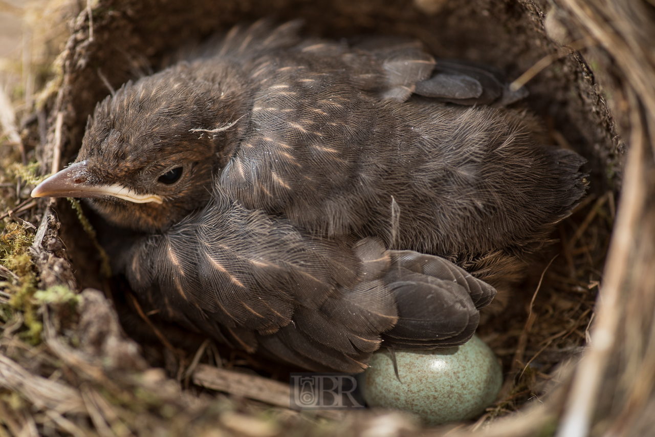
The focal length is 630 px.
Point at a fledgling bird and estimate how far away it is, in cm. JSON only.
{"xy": [319, 193], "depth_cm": 12.3}
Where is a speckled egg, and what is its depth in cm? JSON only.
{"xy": [436, 381], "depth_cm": 12.6}
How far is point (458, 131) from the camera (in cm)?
12.8
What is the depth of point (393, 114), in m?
0.130
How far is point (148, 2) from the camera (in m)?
0.154
